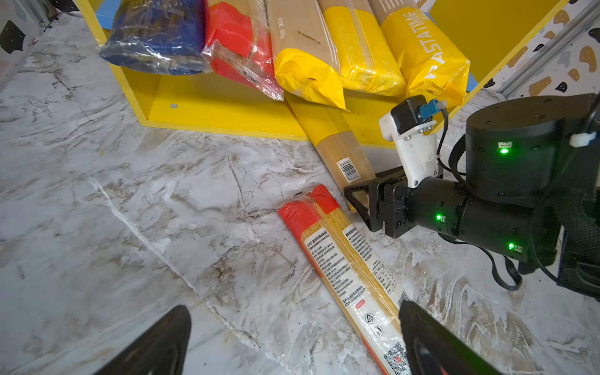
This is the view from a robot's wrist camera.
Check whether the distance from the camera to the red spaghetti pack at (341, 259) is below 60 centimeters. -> yes
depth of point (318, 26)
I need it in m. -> 0.229 meters
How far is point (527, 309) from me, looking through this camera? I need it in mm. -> 325 millimeters
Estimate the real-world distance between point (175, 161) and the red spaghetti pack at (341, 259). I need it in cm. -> 27.3 centimeters
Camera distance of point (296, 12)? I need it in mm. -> 222 millimeters
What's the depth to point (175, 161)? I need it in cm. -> 31.5 centimeters
